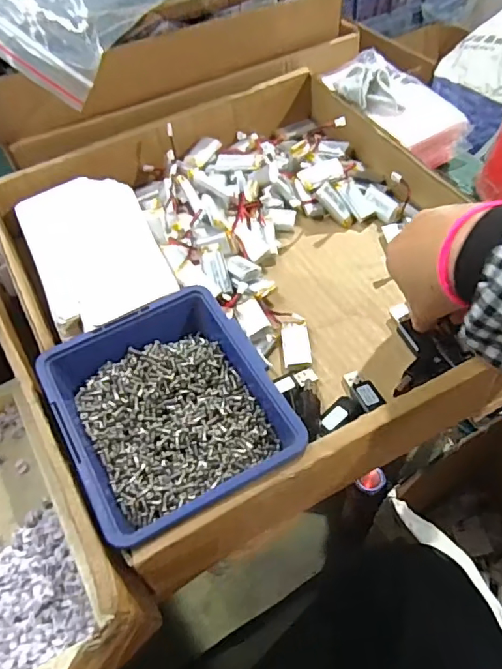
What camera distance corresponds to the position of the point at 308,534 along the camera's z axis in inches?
39.60

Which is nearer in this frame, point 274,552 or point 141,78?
point 141,78

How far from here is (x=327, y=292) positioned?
0.43 m

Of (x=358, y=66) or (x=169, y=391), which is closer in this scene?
(x=169, y=391)

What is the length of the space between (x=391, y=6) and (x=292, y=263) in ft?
4.41

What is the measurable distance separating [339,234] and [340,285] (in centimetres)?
5.8

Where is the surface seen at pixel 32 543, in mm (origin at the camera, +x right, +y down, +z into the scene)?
(-131, 125, 303)

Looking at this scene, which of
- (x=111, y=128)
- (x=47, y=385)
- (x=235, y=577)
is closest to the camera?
(x=47, y=385)

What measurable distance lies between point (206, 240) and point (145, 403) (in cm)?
17.1

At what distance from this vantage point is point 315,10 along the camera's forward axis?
550 millimetres

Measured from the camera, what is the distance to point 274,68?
0.56 metres

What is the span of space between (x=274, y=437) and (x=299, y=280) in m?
0.17

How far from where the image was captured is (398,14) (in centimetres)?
148.8

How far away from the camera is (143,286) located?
0.40 meters

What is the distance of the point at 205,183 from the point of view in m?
0.47

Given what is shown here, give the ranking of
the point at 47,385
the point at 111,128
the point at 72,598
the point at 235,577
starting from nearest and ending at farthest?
1. the point at 72,598
2. the point at 47,385
3. the point at 111,128
4. the point at 235,577

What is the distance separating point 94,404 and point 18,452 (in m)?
0.08

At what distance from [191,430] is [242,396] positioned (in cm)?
3.8

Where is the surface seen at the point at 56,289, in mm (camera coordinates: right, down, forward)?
(-148, -34, 399)

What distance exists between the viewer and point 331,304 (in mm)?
425

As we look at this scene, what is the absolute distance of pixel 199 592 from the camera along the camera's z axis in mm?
975

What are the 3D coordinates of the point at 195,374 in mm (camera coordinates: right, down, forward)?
(-37, 27, 344)

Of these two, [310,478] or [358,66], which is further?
[358,66]
